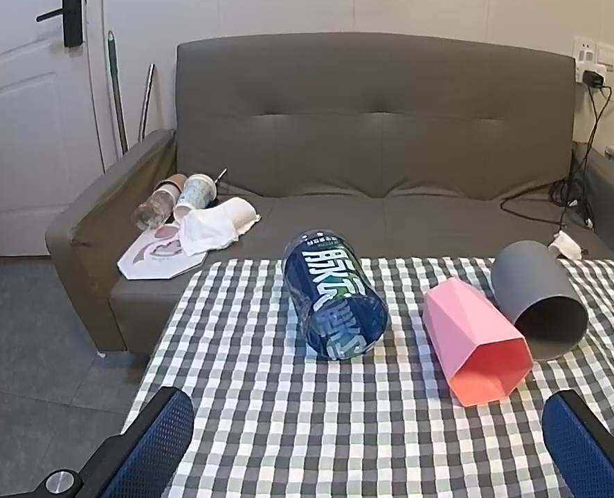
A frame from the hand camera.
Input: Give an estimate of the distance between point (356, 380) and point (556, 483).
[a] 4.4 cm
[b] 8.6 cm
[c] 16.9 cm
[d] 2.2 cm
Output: [c]
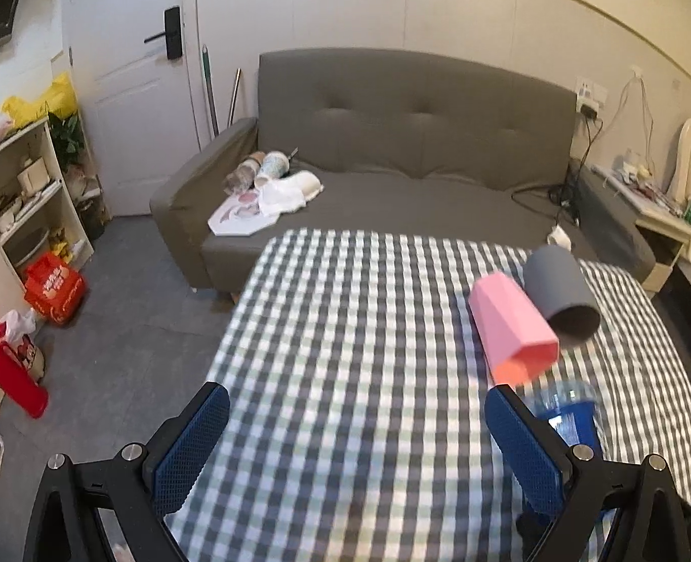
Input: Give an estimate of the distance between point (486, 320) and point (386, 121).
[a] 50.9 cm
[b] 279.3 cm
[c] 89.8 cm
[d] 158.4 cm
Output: [c]
